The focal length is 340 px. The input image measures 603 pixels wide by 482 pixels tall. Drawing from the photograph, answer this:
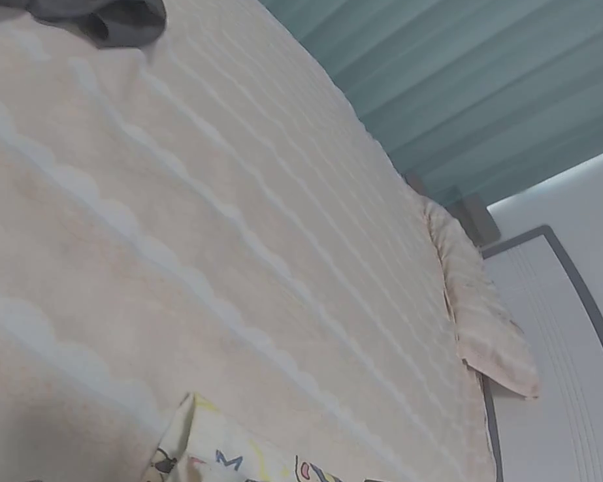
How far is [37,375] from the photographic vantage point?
0.305ft

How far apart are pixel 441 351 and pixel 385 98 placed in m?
1.136

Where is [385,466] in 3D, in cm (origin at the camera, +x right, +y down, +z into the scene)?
(9.0, 20.3, 27.8)

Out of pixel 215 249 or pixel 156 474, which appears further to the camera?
pixel 215 249

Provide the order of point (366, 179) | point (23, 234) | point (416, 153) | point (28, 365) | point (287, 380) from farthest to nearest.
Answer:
point (416, 153), point (366, 179), point (287, 380), point (23, 234), point (28, 365)

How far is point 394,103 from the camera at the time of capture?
4.788 feet

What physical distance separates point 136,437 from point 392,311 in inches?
16.21

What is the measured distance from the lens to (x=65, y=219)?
0.136 metres

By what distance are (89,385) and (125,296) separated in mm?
48

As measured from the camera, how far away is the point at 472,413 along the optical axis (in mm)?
734

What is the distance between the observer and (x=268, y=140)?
0.391 meters

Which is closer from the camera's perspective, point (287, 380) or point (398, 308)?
point (287, 380)

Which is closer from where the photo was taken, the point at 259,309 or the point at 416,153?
the point at 259,309

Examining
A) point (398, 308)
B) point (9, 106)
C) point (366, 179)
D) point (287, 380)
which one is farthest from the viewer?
point (366, 179)

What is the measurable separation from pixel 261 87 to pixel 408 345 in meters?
0.415

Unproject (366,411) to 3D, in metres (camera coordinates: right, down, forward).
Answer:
(0.066, 0.150, 0.290)

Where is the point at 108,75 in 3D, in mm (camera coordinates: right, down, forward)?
(-128, -127, 213)

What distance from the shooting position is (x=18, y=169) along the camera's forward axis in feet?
0.415

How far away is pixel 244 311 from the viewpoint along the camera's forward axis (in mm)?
208

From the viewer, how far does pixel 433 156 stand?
159.5 centimetres

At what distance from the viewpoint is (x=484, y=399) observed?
98.7 cm

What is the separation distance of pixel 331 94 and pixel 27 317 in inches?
39.45

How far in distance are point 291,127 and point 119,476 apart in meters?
0.465
